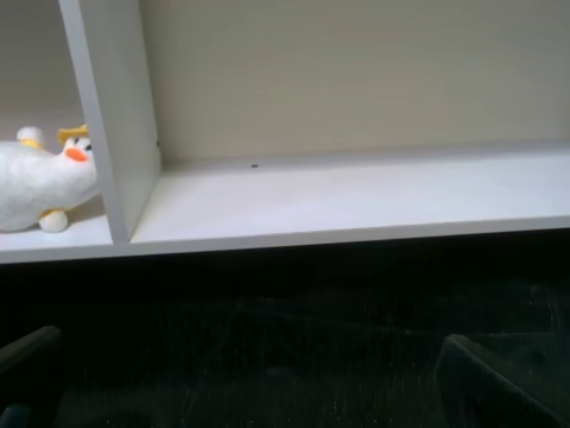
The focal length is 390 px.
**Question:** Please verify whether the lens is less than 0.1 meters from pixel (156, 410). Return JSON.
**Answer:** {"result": false}

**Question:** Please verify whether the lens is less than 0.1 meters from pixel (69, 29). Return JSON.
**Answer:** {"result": false}

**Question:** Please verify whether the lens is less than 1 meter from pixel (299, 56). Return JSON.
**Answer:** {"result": true}

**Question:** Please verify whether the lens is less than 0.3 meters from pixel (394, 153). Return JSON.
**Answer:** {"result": false}

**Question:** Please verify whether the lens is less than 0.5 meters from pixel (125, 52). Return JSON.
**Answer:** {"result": true}

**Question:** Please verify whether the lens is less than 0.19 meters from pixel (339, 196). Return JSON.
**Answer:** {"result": false}

